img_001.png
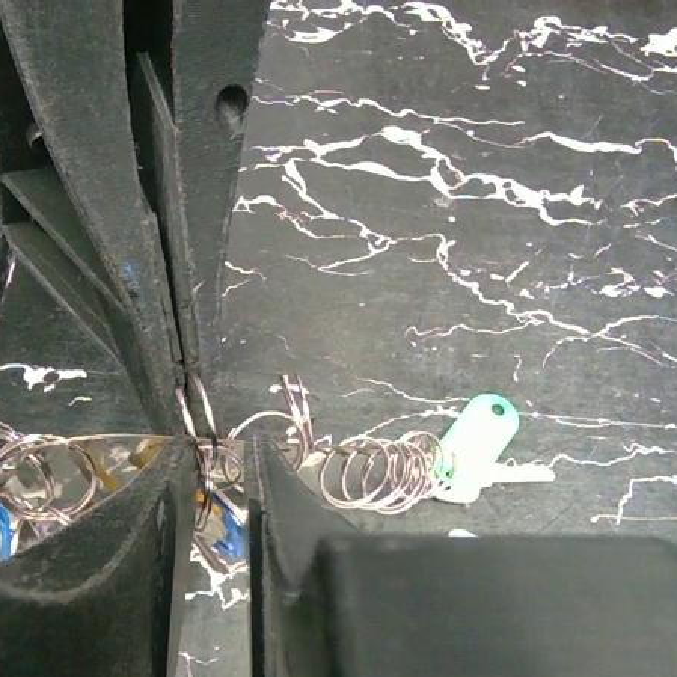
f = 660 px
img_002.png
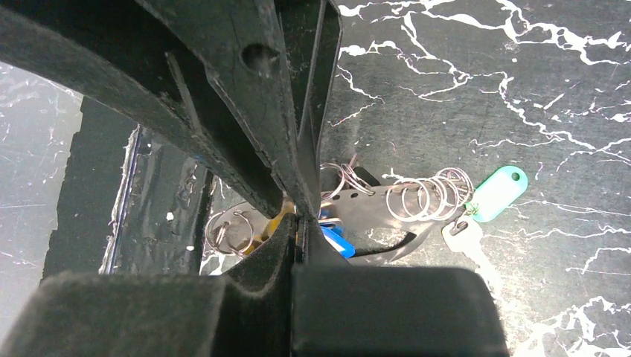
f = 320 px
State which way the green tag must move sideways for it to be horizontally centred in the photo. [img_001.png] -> Left
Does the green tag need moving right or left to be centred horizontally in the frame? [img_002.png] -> Left
